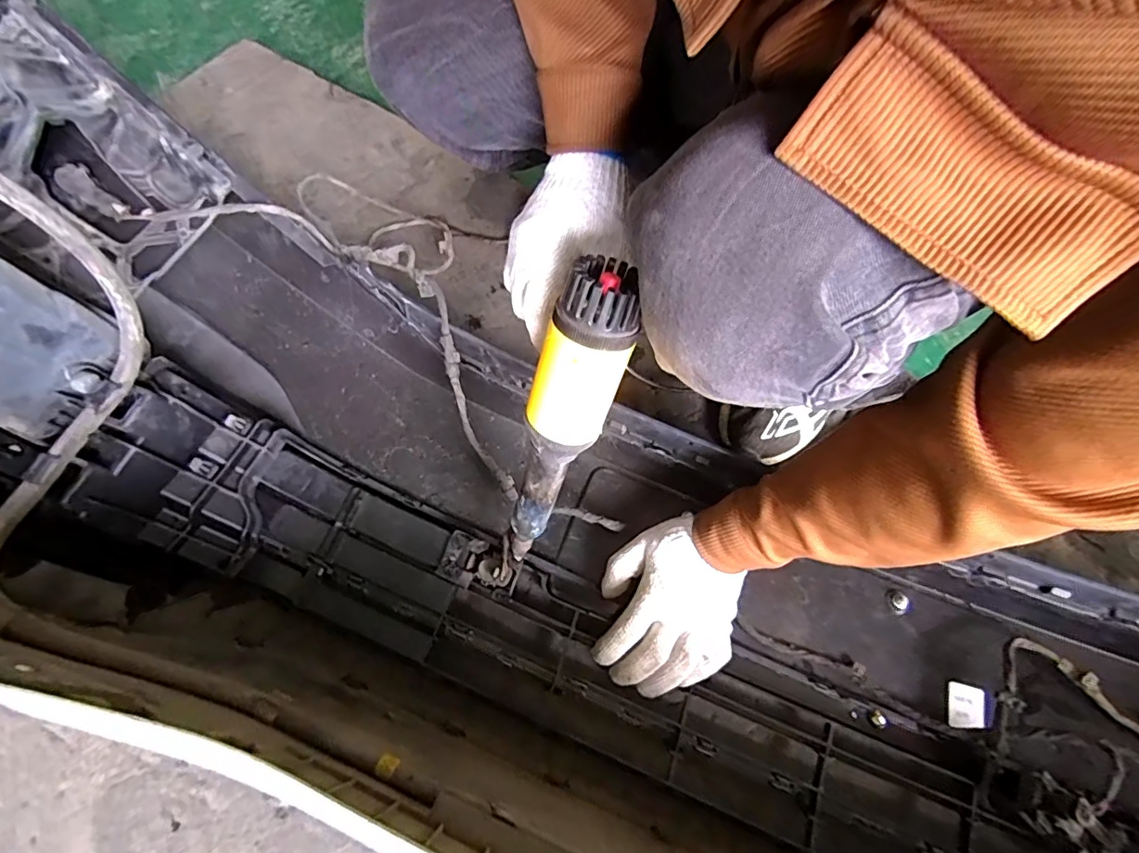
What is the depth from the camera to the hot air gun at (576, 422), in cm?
40.6
